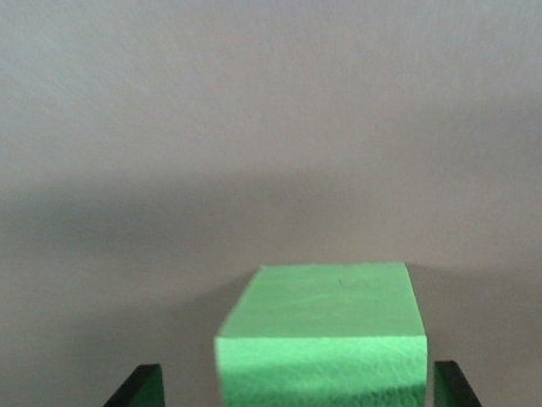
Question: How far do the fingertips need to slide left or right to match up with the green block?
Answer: 0.8 centimetres to the right

